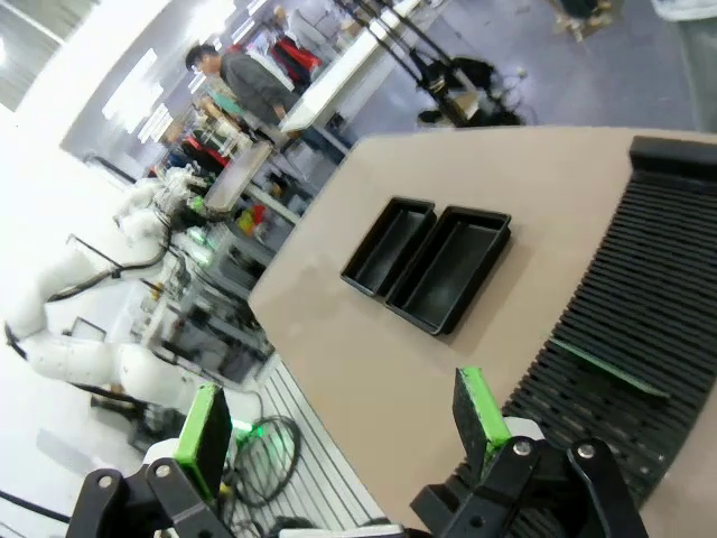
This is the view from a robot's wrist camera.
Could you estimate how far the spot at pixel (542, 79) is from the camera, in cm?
214.7 centimeters.

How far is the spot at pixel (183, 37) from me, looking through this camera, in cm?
413.1 centimeters.

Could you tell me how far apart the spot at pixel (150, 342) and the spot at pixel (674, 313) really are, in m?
2.633 meters.

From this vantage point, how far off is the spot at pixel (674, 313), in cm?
29.4 centimeters.

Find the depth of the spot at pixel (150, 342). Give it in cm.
233.3 centimeters.

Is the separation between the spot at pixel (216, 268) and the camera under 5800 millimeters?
Yes.

